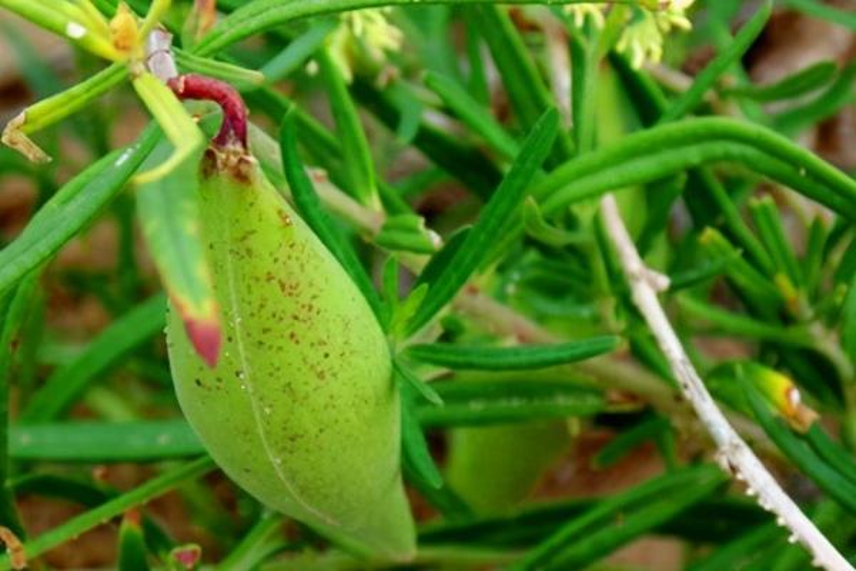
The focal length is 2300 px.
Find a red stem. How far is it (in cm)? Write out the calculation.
Position in the image: (218, 97)
Edges: (179, 76), (246, 133)
Apparent size = sqrt((246 - 179)^2 + (133 - 76)^2) = 88 px
Real size: about 1.2 cm
Depth = focal length * real size / apparent size = 2300 * 1.2 / 88 = 31.4 cm
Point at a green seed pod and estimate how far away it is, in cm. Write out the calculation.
Position in the image: (293, 371)
Edges: (213, 152), (358, 551)
Apparent size = sqrt((358 - 213)^2 + (551 - 152)^2) = 425 px
Real size: about 6.4 cm
Depth = focal length * real size / apparent size = 2300 * 6.4 / 425 = 34.6 cm
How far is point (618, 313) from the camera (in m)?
0.460
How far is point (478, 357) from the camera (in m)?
0.403
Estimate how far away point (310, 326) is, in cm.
33.7
